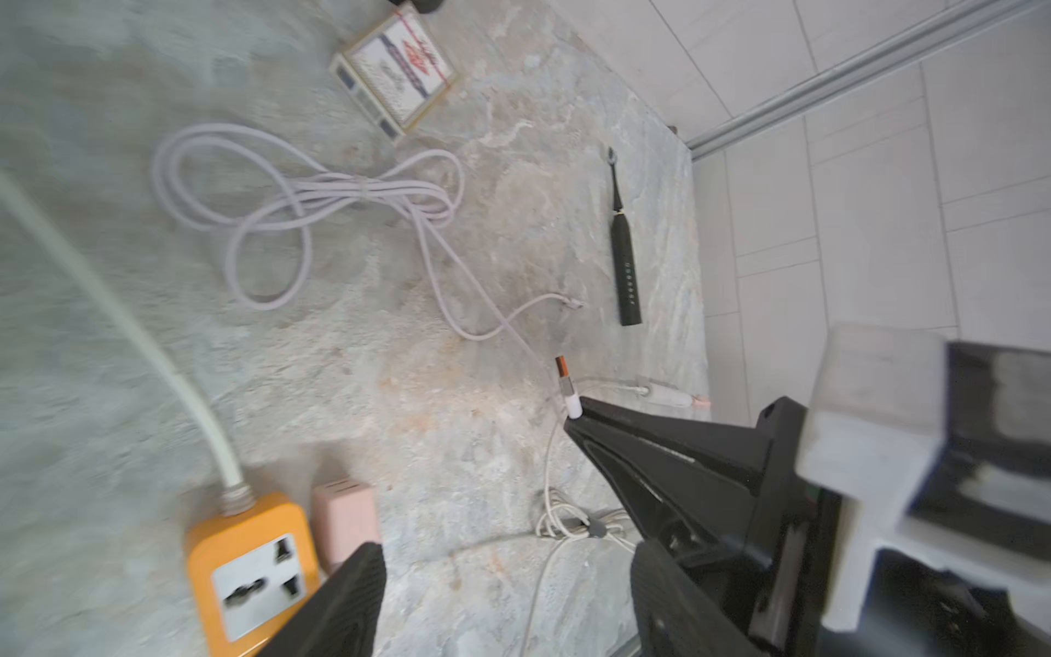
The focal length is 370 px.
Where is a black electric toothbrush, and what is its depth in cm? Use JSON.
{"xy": [625, 277], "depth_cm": 46.3}
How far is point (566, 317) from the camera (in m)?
0.397
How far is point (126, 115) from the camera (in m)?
0.179
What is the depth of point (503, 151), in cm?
35.5
